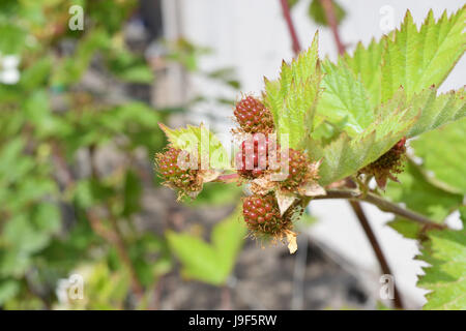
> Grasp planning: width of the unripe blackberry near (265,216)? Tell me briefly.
Probably around 1.6 centimeters.
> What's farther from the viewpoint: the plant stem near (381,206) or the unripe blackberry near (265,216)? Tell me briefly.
The plant stem is further.
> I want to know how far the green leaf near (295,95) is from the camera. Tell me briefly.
Estimated at 16.4 centimeters.
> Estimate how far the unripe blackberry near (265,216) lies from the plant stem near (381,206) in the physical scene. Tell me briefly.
About 5.0 centimeters.
